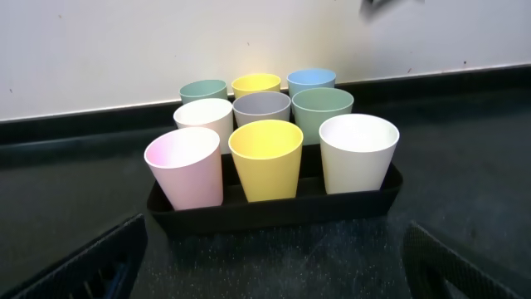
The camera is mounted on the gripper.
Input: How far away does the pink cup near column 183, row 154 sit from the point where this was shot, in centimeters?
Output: 29.9 centimeters
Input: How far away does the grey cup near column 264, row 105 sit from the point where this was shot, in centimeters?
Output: 37.6 centimeters
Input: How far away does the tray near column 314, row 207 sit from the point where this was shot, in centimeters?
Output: 26.7 centimeters
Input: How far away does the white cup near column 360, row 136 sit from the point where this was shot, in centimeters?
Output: 29.0 centimeters
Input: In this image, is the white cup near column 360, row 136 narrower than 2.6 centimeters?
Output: No
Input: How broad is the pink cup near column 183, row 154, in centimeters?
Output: 6.6 centimeters
